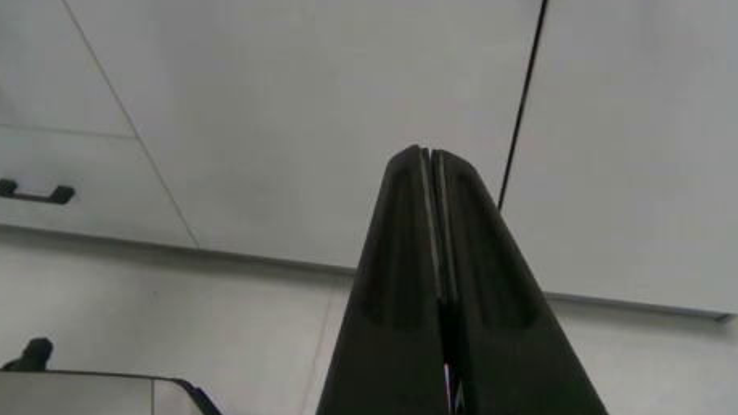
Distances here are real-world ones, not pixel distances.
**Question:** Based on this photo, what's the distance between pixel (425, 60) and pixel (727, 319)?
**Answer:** roughly 64.9 cm

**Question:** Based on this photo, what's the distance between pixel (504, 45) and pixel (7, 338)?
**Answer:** roughly 80.6 cm

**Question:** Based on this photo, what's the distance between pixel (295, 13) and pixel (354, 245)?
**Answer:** roughly 33.3 cm

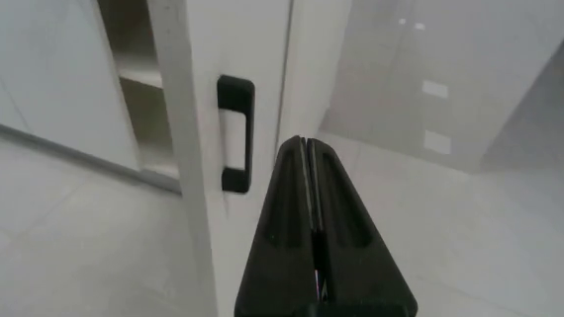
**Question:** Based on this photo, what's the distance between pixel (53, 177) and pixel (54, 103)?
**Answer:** roughly 35.3 cm

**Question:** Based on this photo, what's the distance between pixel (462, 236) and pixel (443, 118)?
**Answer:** roughly 39.2 cm

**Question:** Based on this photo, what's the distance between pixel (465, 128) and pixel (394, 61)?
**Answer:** roughly 33.7 cm

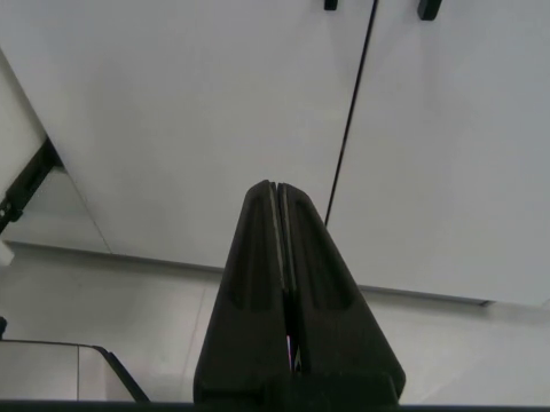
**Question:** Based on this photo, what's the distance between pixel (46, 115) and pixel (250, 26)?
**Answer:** roughly 28.7 cm

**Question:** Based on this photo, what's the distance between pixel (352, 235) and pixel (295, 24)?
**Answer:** roughly 34.1 cm

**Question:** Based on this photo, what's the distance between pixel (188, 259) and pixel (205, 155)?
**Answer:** roughly 28.1 cm

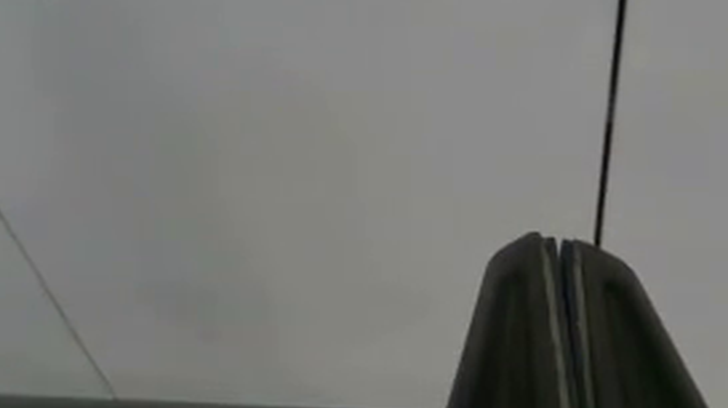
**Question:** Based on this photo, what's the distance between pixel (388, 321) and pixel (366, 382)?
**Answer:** roughly 8.6 cm

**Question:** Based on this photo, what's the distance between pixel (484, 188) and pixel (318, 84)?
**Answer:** roughly 11.6 cm

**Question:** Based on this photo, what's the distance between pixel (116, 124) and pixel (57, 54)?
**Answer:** roughly 5.0 cm

